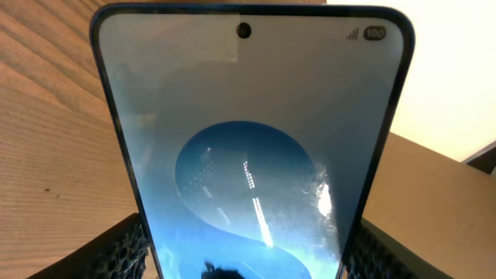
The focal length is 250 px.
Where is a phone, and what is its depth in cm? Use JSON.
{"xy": [252, 88], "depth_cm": 6.5}
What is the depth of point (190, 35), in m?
0.060
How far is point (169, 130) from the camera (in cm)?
7.1
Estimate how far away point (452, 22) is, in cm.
34.2
